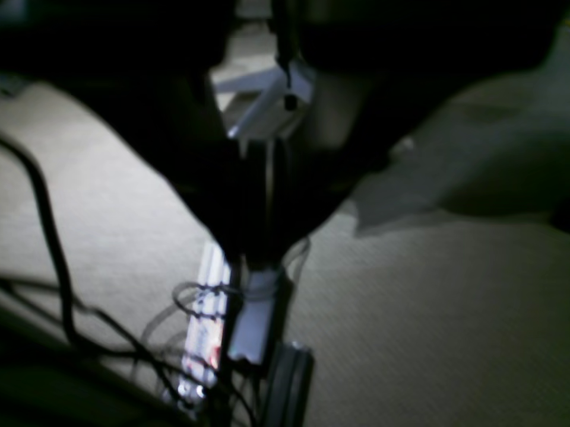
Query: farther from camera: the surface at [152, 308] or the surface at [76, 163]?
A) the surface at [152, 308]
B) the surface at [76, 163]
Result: B
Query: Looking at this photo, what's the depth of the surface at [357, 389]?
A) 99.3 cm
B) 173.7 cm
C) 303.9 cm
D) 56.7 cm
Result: D
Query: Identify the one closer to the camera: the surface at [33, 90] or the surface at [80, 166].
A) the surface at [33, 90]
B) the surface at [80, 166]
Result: B
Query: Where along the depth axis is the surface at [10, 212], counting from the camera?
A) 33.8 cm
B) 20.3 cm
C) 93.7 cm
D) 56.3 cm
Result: C
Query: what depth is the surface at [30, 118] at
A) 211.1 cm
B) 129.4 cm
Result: B
